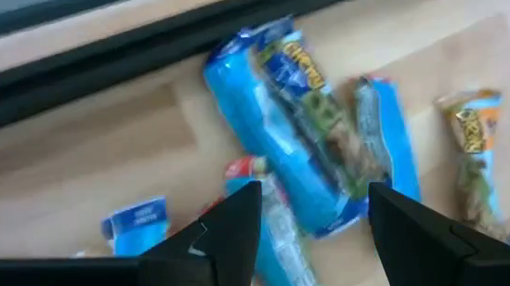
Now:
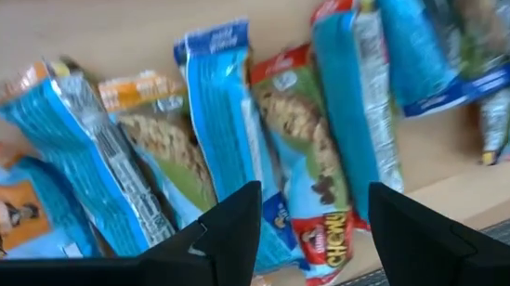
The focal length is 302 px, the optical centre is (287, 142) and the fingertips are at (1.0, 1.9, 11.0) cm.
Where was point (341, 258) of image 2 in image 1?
out of view
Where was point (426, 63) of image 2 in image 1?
[321, 198]
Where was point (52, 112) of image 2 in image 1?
out of view
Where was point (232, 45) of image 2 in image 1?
[153, 219]
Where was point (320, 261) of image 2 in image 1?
out of view
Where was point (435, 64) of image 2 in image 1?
[328, 198]
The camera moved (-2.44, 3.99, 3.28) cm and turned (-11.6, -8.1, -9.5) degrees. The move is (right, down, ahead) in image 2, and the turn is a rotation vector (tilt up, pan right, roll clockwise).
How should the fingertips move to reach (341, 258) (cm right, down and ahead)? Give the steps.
In image 1: out of view, so can't triangulate
Estimated depth ~ 16.0 cm
Right of the camera = (x - centre x) * depth / focal length = (341 - 287) * 16.0 / 302 = 2.9 cm
Down from the camera = (y - centre y) * depth / focal length = (258 - 142) * 16.0 / 302 = 6.1 cm
Offset = (right, down, depth) - fingertips = (2.9, 6.1, 16.0) - (1.0, 1.9, 11.0) = (1.9, 4.2, 5.0) cm
If I closed now, would that point be between the fingertips? no
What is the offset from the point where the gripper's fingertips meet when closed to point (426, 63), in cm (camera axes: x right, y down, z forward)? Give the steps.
In image 1: (321, 198)
Lens distortion: small
Without the rotation = (321, 198) rotated by (11.6, 8.1, 9.5) degrees = (359, 145)
Disparity in y = 145 - 63 = 82 px
Pixels from centre = 145 - 142 = 3 px
Depth = (focal length * move down - pixels from centre * move ahead) / disparity = (302 * 3.99 - 3 * 3.28) / 82 = (1204.98 - 9.84) / 82 = 1195.14 / 82 = 14.6 cm
Right of the camera = (x - centre x) * depth / focal length = (426 - 287) * 14.6 / 302 = 6.7 cm
Down from the camera = (y - centre y) * depth / focal length = (63 - 142) * 14.6 / 302 = -3.8 cm
Offset = (right, down, depth) - fingertips = (6.7, -3.8, 14.6) - (1.0, 1.9, 11.0) = (5.7, -5.7, 3.6) cm
If I closed now, would that point be between the fingertips? no
